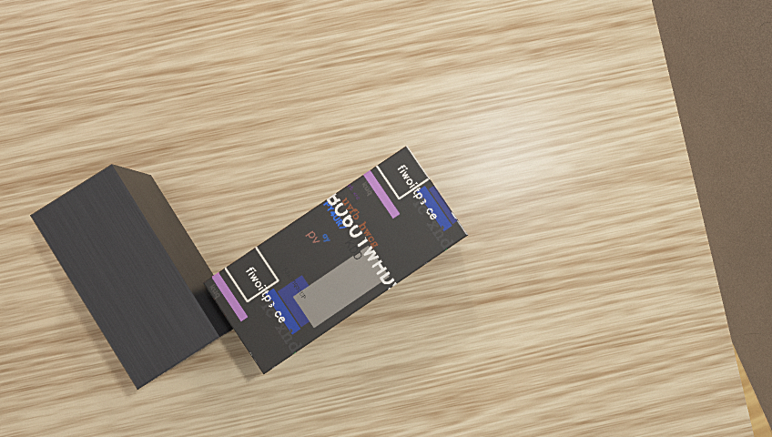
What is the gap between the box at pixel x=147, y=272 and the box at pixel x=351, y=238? ~0.4cm
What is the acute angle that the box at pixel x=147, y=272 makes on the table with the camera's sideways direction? ~57 degrees
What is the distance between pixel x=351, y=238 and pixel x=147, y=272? ~9.8cm
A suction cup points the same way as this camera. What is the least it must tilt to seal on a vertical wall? ~88 degrees
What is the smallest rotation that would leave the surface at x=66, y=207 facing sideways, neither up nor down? ~90 degrees
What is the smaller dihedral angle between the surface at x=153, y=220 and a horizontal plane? ~90 degrees
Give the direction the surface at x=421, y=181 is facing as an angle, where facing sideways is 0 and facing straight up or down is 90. ~90 degrees
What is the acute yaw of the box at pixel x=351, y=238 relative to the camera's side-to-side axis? ~34 degrees
